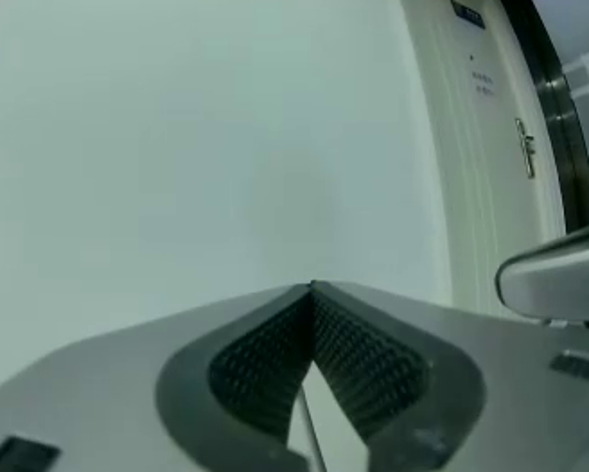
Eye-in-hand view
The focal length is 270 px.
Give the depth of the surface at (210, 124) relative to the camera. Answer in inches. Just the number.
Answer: 25.0
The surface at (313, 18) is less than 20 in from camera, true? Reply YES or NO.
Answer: NO
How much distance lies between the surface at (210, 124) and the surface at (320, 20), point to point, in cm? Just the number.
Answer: 55.2
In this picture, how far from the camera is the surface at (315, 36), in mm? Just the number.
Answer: 720
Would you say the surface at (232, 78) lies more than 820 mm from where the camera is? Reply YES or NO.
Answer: NO
